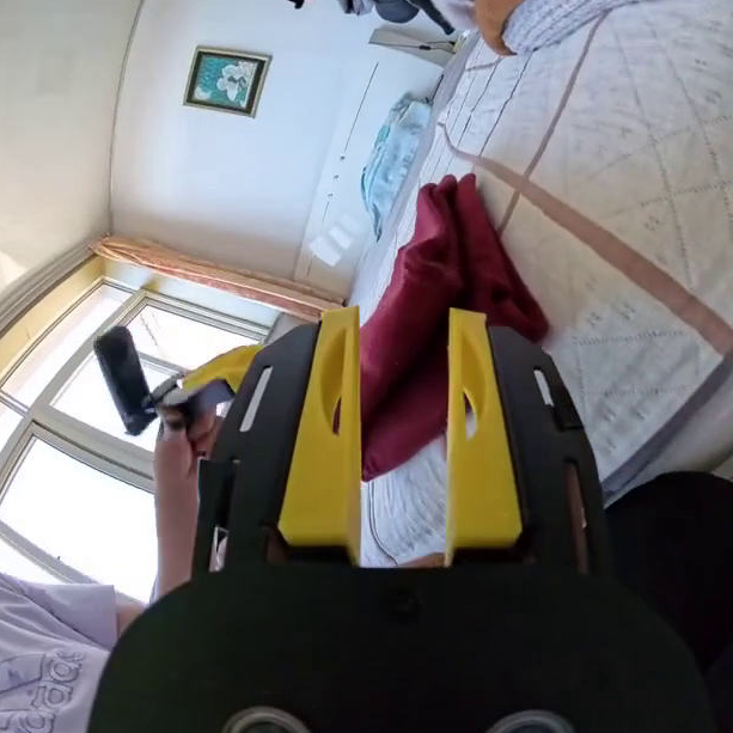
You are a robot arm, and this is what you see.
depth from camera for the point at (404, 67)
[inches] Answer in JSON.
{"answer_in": 69.2}
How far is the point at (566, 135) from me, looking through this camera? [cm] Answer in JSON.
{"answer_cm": 17.8}
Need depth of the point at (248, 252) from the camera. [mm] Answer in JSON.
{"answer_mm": 2953}
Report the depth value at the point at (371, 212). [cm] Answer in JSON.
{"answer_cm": 211.7}
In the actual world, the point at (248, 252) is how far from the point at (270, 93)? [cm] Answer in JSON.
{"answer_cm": 141.3}
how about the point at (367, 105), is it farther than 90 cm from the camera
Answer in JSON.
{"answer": true}
